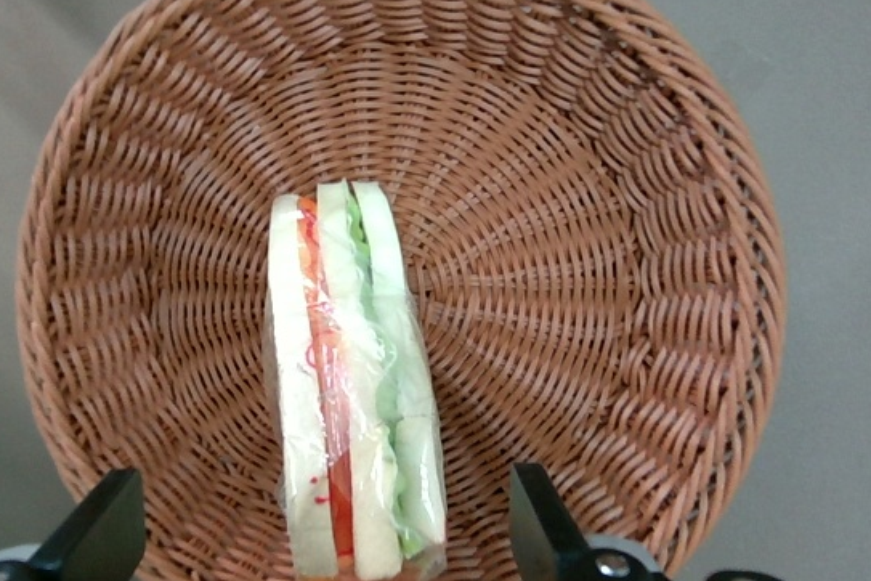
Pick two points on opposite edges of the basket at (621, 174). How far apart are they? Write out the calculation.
Physical size ~ 29.0 cm
Edges: (18, 265), (781, 265)
Size in pixels = 781 - 18 = 763 px
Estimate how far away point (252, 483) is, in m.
0.289
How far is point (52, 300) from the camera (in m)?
0.257
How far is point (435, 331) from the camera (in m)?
0.277
